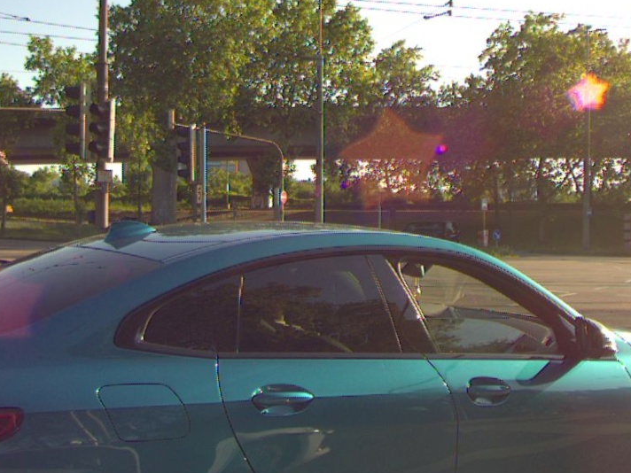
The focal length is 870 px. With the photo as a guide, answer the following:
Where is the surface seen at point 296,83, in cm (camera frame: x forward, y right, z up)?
(5667, -131, 953)

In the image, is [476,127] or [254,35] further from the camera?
[476,127]

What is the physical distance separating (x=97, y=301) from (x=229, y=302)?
48 centimetres

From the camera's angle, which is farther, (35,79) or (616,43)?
(616,43)

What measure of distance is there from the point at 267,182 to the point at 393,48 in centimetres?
2857

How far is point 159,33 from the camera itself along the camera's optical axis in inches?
1771

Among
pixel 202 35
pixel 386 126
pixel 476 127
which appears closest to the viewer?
pixel 202 35

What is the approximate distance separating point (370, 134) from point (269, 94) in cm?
2369

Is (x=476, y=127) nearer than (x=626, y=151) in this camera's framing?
No

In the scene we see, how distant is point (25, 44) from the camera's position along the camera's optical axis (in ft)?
169

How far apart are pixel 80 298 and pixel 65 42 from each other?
5509 cm

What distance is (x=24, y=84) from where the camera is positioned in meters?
56.4

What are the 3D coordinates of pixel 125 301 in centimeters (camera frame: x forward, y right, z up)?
(259, -57, -19)

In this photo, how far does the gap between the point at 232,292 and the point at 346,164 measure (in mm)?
76687

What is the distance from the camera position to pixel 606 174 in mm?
68455

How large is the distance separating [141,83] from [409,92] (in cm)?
3075

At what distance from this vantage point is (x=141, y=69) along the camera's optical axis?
53299mm

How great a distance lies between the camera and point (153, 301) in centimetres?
270

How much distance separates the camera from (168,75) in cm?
4781

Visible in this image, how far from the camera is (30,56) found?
5098 cm

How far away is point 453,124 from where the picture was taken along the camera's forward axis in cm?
7522

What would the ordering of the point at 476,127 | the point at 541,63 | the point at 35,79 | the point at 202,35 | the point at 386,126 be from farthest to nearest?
1. the point at 386,126
2. the point at 476,127
3. the point at 541,63
4. the point at 35,79
5. the point at 202,35

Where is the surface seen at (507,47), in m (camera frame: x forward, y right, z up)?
(72.87, 15.58, 14.94)
